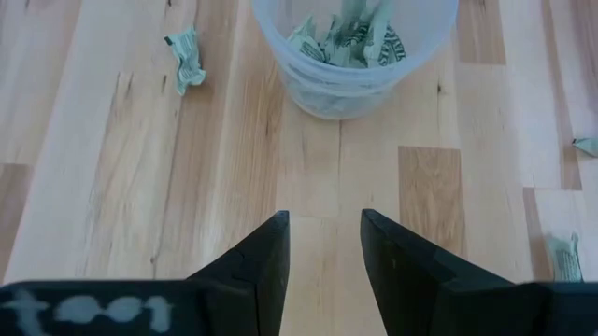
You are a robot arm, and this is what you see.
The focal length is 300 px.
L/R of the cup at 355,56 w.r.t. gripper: Right.
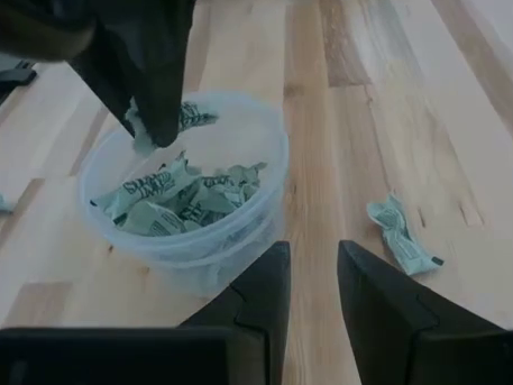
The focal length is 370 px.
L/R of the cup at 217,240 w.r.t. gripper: Left.
